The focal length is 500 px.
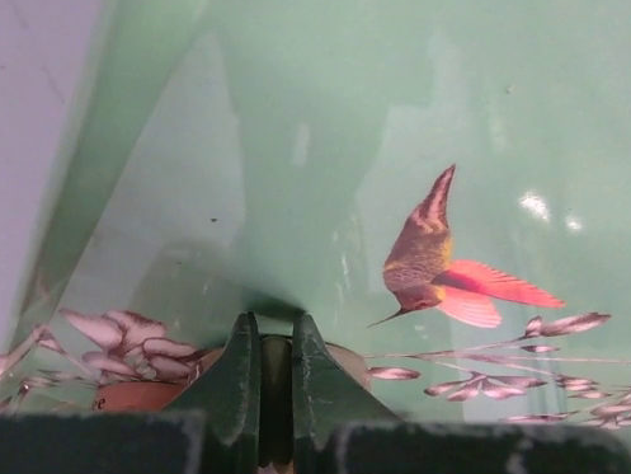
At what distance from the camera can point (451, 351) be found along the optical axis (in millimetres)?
167

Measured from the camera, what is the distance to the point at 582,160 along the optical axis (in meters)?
0.094

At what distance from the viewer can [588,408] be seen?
0.218m

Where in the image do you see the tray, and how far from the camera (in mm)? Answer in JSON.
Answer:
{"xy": [385, 81], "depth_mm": 80}

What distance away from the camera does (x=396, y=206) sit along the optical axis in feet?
0.346

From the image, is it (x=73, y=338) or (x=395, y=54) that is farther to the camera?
(x=73, y=338)

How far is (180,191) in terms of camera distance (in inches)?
4.04

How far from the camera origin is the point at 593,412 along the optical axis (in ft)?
0.728

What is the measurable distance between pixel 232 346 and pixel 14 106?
0.213 ft

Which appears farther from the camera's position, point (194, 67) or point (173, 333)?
point (173, 333)

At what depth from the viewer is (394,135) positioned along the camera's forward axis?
89 mm

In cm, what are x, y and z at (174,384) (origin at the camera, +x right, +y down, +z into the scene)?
(-6.0, 6.3, 20.6)

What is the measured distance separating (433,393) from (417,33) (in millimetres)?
166

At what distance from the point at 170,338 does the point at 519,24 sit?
138 mm

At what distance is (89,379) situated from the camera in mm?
205

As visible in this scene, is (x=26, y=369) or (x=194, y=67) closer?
(x=194, y=67)

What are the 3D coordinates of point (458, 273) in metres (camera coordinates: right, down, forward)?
(0.036, 0.009, 0.127)
